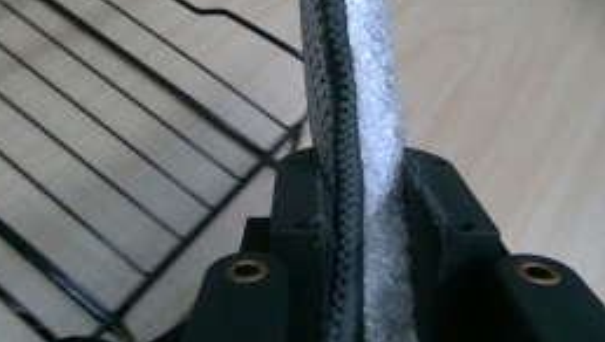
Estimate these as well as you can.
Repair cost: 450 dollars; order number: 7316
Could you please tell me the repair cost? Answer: 450 dollars
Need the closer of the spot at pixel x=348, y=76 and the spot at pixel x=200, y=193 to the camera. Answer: spot at pixel x=348, y=76
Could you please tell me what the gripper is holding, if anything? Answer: A dark textured item with a silvery-grey side
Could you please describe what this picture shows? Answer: A black gripper holds a thin item with a dark textured side and a fuzzy silvery-grey side, above a pale wood-look surface with a black wire rack on the left.
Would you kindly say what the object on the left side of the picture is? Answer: It is a black wire rack or basket.
